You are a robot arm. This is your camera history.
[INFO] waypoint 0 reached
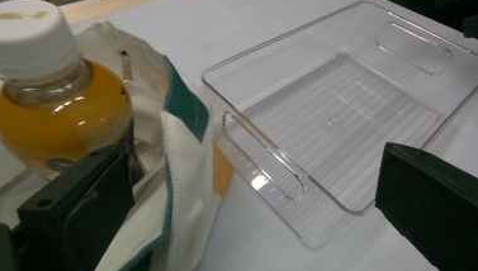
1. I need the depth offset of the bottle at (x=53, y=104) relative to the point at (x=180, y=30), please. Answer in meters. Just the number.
-0.284
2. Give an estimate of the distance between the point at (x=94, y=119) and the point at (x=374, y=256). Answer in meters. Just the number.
0.230
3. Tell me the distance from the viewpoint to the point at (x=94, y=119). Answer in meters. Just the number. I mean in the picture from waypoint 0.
0.116
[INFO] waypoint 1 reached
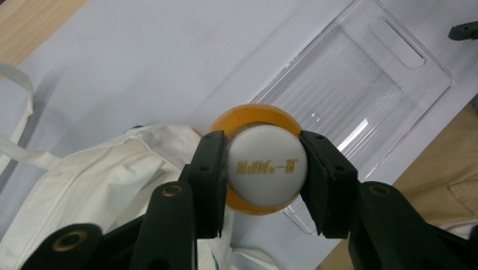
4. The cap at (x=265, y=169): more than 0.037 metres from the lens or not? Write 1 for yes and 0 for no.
1
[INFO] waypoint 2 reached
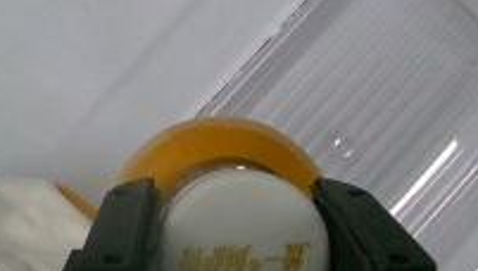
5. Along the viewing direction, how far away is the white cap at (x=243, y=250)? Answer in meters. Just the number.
0.090
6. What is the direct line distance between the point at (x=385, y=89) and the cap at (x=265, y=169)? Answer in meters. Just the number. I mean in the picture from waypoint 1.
0.350
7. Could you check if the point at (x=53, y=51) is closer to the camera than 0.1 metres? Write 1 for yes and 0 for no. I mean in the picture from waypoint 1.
0
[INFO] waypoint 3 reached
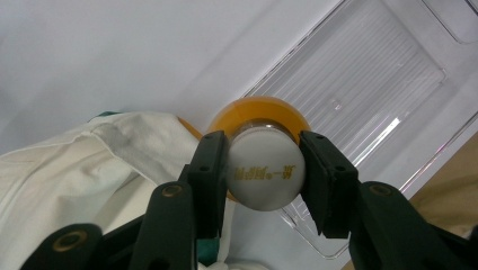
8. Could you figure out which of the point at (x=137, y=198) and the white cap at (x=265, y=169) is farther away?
point at (x=137, y=198)
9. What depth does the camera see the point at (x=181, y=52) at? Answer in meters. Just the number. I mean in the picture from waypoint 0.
0.362
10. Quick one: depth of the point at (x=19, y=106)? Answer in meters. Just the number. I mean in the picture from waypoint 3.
0.256
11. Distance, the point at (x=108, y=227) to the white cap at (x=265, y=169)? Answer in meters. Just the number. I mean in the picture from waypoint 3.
0.251
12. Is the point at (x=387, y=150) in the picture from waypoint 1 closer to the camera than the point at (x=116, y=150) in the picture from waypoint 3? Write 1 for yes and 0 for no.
0
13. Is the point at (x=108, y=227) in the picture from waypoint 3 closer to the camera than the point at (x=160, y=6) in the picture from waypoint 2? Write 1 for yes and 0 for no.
1
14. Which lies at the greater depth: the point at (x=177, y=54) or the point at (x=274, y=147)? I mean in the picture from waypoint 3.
point at (x=177, y=54)
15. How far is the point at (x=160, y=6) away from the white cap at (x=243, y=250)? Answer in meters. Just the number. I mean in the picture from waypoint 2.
0.261
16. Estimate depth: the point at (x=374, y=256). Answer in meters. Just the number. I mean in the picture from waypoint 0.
0.226
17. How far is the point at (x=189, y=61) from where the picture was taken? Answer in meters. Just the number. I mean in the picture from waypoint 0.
0.353
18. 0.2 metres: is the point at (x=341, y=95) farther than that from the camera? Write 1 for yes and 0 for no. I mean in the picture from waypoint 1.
1
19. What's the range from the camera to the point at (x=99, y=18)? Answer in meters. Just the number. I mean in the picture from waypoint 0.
0.390
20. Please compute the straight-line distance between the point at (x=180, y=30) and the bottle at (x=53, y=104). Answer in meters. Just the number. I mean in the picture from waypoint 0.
0.316
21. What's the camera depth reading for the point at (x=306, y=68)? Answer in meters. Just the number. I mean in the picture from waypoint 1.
0.356
